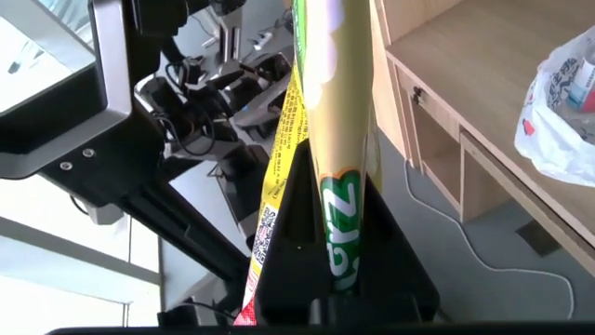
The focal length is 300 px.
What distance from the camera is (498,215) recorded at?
1134mm

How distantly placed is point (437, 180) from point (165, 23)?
4.027 feet

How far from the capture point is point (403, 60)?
0.860 m

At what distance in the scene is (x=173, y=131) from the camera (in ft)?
1.928

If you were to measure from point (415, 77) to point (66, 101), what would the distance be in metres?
0.788

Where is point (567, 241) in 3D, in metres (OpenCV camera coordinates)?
(0.456, 0.131, 0.494)

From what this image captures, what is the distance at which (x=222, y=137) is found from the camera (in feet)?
2.138

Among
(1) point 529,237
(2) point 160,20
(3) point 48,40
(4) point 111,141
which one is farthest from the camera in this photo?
(3) point 48,40

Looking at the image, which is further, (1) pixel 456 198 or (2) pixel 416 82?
(1) pixel 456 198

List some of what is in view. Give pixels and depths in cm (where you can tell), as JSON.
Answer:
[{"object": "flat yellow-green snack packet", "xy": [336, 93]}, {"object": "bag", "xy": [567, 102], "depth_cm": 49.1}]

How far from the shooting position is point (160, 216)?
12.73 inches

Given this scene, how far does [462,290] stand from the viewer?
107.3 centimetres

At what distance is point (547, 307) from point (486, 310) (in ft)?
0.559

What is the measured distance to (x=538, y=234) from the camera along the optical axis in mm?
1046

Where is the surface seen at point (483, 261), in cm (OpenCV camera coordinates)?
(69.1, 36.0, 108.5)

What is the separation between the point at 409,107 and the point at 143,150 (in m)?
0.990

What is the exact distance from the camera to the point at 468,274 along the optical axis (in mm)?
1087

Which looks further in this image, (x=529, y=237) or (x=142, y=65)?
(x=529, y=237)
